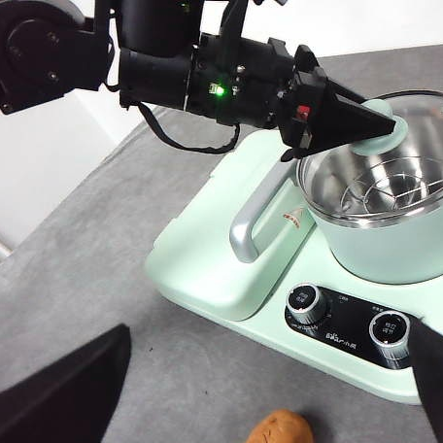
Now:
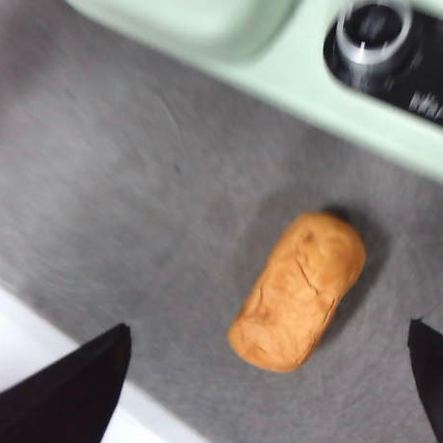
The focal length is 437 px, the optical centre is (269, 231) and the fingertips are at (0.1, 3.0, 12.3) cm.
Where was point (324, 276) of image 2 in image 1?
out of view
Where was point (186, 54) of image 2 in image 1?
[218, 319]
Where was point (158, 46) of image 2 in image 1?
[204, 315]
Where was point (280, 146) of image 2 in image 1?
[270, 374]
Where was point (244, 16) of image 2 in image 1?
[241, 295]
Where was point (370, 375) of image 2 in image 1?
out of view
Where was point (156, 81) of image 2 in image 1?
[202, 338]
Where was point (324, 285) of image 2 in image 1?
out of view
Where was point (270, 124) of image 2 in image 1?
[265, 360]
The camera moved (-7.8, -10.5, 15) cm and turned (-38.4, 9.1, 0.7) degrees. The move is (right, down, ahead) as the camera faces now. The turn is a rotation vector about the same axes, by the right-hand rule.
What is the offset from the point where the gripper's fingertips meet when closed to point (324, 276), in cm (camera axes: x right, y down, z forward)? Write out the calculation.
Same point in image 1: out of view, so can't triangulate
Estimated depth ≈ 22.1 cm
Right of the camera = (x − centre x) × depth ÷ focal length = (324 − 269) × 22.1 ÷ 437 = 2.8 cm
Down from the camera = (y − centre y) × depth ÷ focal length = (276 − 231) × 22.1 ÷ 437 = 2.3 cm
From the fingertips = (right, down, depth) − fingertips = (2.8, 2.3, 22.1) − (0.1, 3.0, 12.3) = (2.7, -0.7, 9.8) cm
Between the fingers? no
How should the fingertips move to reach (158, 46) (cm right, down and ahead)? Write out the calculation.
Same point in image 1: (204, 315)
Lens distortion: small
With the camera's turn undone = (204, 315) rotated by (38.4, -9.1, -0.7) degrees = (116, 1)
Parallax in y = 1 − 46 = -45 px
Pixels from centre = 1 − 231 = -230 px
Depth = (focal length × move down − pixels from centre × move ahead) ÷ parallax = (437 × (-10.5) − (-230) × 15) ÷ (-45) = (-4588.5 − (-3450)) ÷ (-45) = -1138.5 ÷ (-45) = 25.3 cm
Right of the camera = (x − centre x) × depth ÷ focal length = (158 − 269) × 25.3 ÷ 437 = -6.4 cm
Down from the camera = (y − centre y) × depth ÷ focal length = (46 − 231) × 25.3 ÷ 437 = -10.7 cm
From the fingertips = (right, down, depth) − fingertips = (-6.4, -10.7, 25.3) − (0.1, 3.0, 12.3) = (-6.5, -13.7, 13.0) cm
Between the fingers? no
